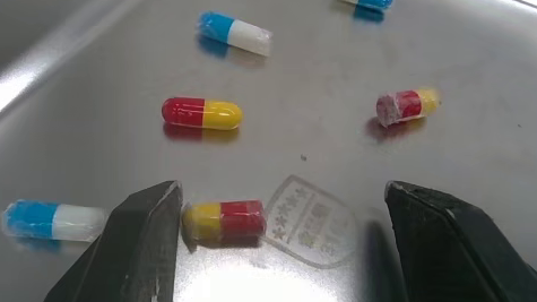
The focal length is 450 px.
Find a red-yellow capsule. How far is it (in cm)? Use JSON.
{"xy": [184, 112], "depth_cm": 11.1}
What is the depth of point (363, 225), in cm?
10.4
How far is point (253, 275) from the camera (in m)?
0.095
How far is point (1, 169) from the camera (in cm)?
10.2
